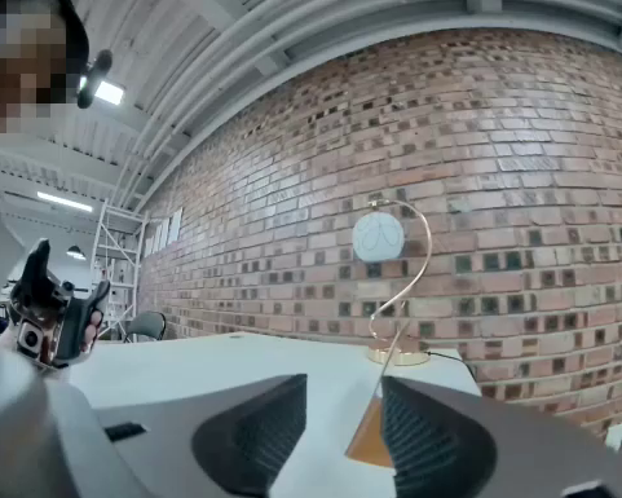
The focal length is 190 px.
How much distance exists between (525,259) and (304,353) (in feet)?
2.246

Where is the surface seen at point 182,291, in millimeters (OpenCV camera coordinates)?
(-932, 279, 1306)

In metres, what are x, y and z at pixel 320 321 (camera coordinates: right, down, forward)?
(0.027, 0.251, 0.649)

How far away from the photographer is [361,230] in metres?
0.465

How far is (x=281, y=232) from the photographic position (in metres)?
0.853

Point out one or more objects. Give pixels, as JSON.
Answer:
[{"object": "stand", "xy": [370, 435]}]

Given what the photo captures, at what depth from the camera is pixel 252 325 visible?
828mm

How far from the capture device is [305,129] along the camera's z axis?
3.127 ft

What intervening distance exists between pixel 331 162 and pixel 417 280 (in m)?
0.580

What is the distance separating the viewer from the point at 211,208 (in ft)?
4.237

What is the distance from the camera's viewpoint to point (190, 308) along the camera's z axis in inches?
47.02

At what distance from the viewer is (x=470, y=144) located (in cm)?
50.7

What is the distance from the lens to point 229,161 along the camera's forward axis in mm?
1329

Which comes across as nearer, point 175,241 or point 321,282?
point 321,282

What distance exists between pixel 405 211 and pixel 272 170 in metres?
0.715

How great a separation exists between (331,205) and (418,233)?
0.337 meters

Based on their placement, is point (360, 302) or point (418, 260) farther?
point (360, 302)

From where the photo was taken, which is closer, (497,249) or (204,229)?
(497,249)
